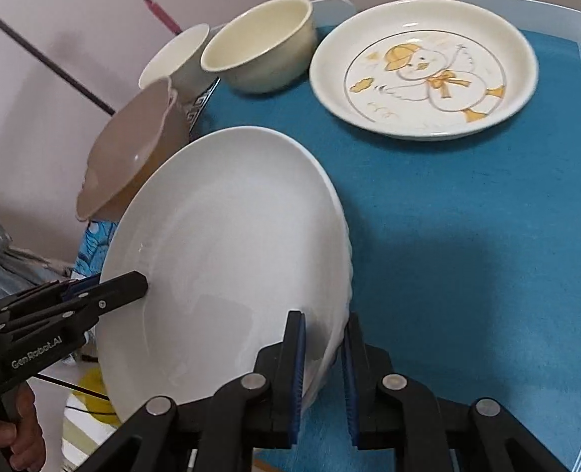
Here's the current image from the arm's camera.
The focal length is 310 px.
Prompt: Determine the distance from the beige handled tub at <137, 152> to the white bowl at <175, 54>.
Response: 5.1 inches.

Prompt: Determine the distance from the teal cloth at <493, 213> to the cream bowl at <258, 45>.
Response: 9.6 inches.

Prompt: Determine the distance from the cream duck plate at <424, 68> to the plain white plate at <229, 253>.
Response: 7.0 inches.

